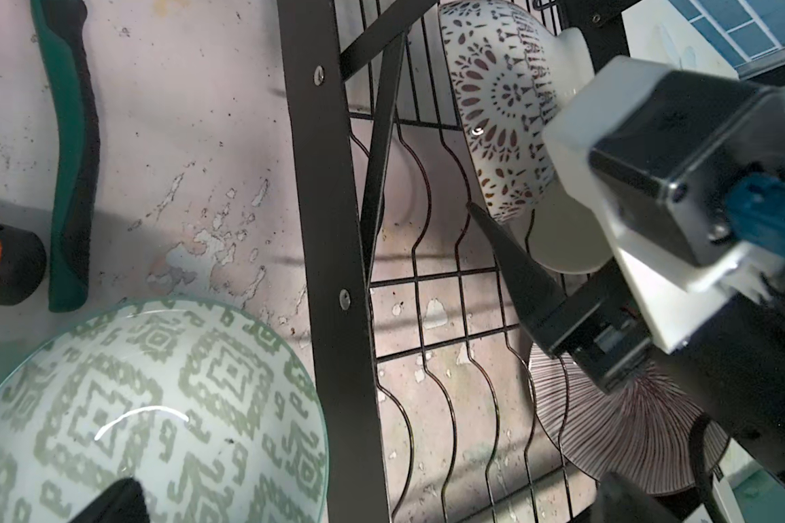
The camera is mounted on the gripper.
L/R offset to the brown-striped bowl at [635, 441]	Right by 181 mm
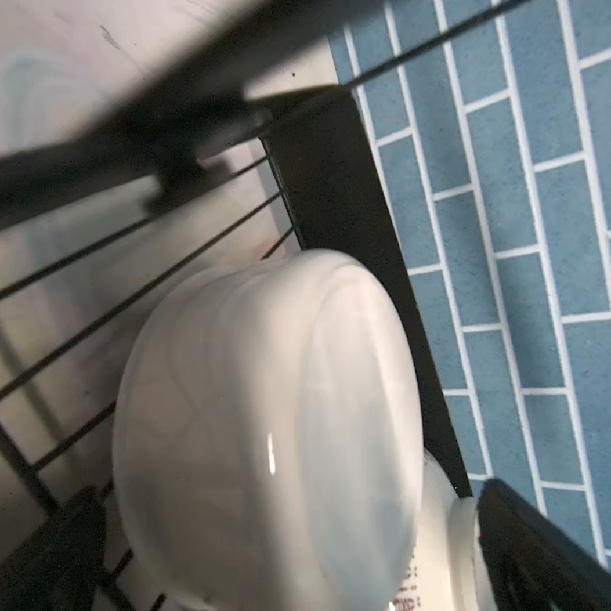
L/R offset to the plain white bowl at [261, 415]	Left by 4 mm
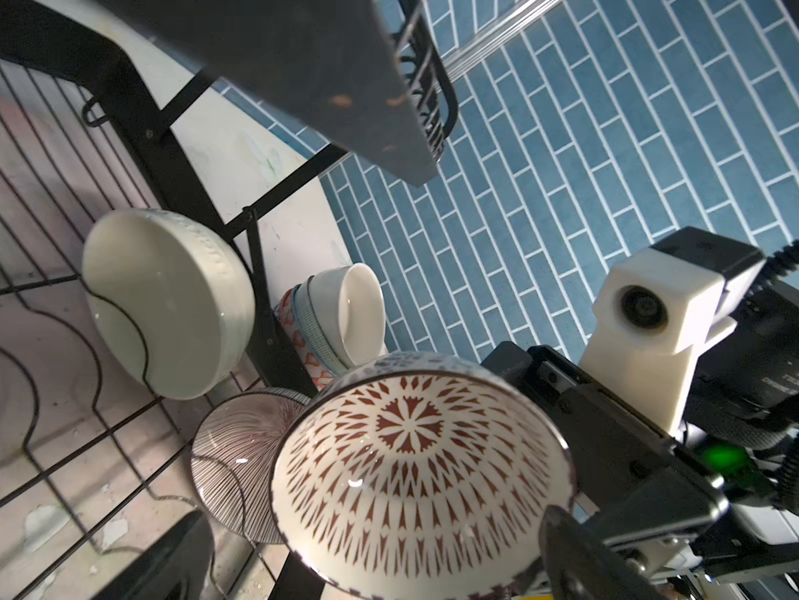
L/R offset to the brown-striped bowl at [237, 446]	Left by 103 mm
